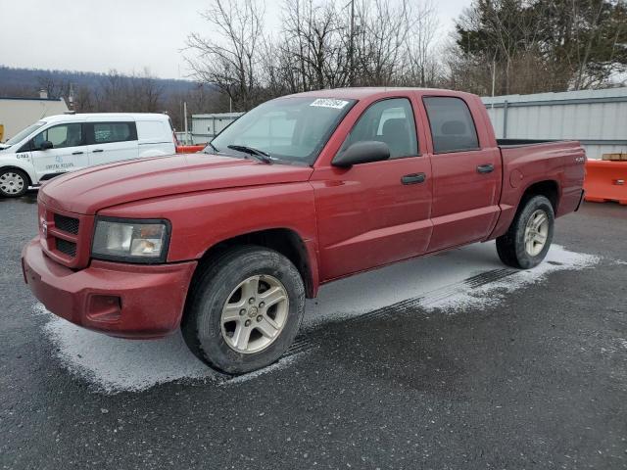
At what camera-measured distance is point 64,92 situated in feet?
224

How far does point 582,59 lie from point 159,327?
87.2ft

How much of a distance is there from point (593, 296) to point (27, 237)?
277 inches

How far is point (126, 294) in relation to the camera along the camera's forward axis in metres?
2.66

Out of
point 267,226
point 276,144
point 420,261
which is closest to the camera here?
point 267,226

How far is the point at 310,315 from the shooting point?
165 inches

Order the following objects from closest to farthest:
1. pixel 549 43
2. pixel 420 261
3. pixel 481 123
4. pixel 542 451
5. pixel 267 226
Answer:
pixel 542 451 < pixel 267 226 < pixel 481 123 < pixel 420 261 < pixel 549 43

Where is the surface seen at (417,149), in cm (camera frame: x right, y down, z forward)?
(83, -68, 410)

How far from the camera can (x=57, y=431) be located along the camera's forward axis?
2627 mm

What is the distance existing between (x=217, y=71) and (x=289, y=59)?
4850mm

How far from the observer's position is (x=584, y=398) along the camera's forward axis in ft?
9.66

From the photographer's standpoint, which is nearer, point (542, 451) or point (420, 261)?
point (542, 451)

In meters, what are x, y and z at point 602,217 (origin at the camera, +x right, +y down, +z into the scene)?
(4.73, -0.28, 8.49)

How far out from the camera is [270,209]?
3.13 meters

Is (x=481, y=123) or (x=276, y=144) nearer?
(x=276, y=144)

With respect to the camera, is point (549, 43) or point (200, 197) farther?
point (549, 43)

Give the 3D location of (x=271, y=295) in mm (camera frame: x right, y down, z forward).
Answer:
(-262, 379, 3256)

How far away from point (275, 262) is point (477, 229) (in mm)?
2313

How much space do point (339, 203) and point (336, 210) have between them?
52 mm

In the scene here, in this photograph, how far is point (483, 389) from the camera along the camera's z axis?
3025 millimetres

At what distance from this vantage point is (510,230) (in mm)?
5277

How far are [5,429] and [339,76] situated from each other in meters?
15.4

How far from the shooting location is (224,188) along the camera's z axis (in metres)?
3.02
